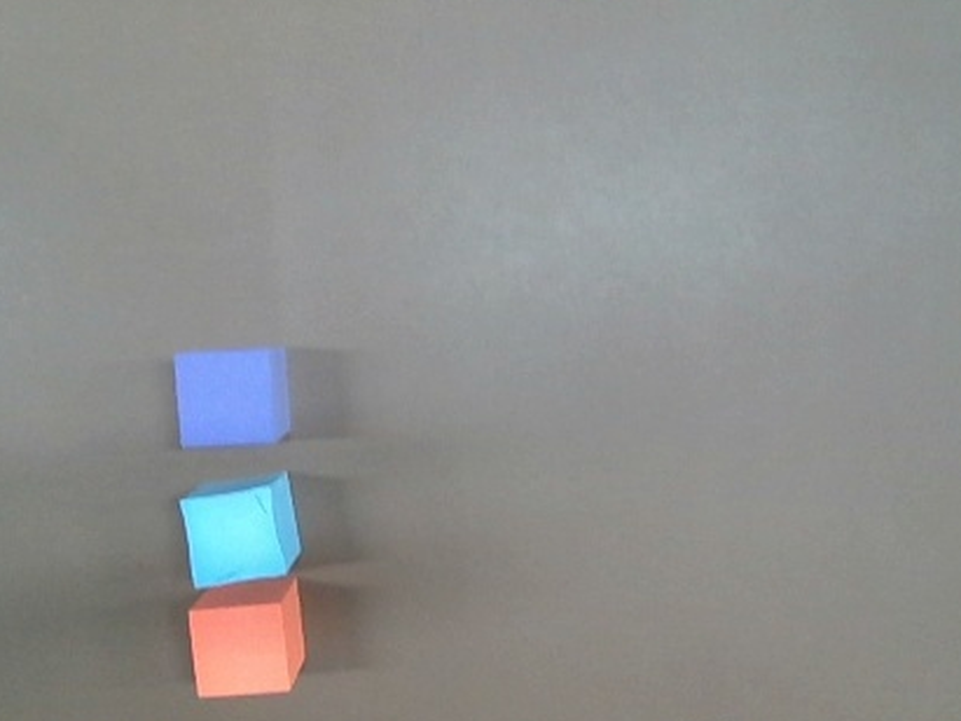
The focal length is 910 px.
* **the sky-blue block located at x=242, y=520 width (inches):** 2.8
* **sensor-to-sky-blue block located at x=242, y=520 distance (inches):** 23.0
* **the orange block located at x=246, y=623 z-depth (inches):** 23.3
